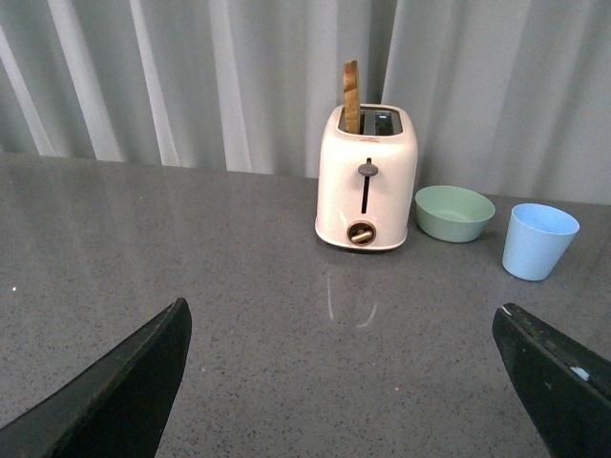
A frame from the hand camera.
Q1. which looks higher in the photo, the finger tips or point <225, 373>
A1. the finger tips

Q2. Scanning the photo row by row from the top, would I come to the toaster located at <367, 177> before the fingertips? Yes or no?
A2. yes

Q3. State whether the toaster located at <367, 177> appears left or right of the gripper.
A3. right

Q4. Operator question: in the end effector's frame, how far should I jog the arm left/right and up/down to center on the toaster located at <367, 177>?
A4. right 6.8 centimeters / down 10.6 centimeters

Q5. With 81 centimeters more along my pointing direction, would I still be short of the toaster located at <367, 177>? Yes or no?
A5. no

